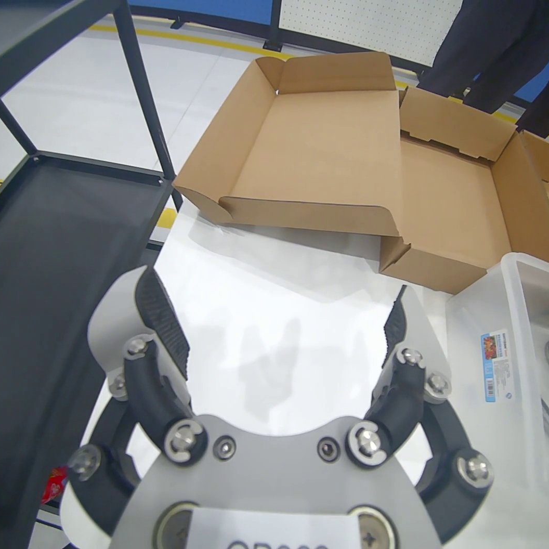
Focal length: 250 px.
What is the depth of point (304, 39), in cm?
146.2
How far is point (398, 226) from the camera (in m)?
0.256
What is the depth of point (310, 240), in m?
0.316
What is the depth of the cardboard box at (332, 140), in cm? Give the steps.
Actual span ≈ 24.5 cm
Edge pixels: (206, 131), (400, 145)
Span in pixels = √((400 - 206)² + (145 - 131)²) = 195 px
Depth = focal length · actual span / span in pixels = 250 · 24.5 / 195 = 31.4 cm
